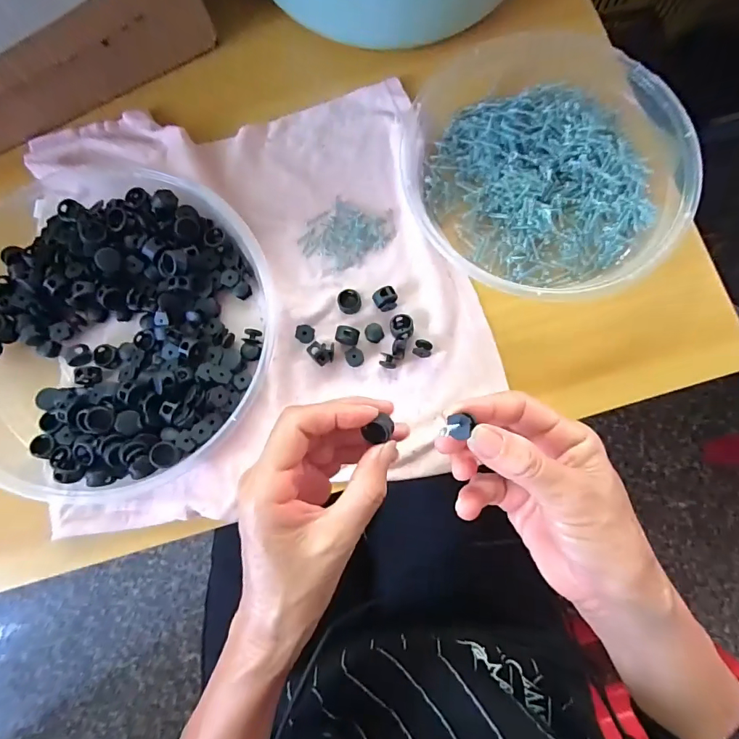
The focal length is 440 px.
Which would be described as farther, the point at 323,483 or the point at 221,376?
the point at 221,376

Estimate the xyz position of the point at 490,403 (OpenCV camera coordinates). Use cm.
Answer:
(6.3, 1.8, 22.6)

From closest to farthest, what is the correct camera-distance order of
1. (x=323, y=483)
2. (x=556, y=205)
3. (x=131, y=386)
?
1. (x=323, y=483)
2. (x=131, y=386)
3. (x=556, y=205)

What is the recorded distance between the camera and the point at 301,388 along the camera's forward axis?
0.32 metres

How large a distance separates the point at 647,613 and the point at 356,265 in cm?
27.9

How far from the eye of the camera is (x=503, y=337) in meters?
0.33

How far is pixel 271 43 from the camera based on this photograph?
386 millimetres

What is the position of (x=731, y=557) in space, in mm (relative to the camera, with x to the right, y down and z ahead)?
(660, 342, 781)

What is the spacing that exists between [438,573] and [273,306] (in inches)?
11.66

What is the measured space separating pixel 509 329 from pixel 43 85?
0.39 metres

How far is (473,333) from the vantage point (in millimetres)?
321

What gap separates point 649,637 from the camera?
0.712 feet

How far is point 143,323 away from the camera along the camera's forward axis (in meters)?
0.33

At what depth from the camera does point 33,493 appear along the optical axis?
0.31m

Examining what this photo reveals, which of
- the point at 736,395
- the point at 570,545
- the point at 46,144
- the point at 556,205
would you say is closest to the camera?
the point at 570,545

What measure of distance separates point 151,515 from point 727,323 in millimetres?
442

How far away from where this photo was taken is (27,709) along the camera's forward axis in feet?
2.52

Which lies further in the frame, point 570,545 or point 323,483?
point 323,483

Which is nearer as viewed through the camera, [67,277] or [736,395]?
[67,277]

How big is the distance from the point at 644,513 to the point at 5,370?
0.96 meters

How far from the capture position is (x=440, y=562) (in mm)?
424

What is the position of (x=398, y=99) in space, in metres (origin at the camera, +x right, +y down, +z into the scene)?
(0.023, -0.219, 0.360)

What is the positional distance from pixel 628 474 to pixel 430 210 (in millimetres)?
736
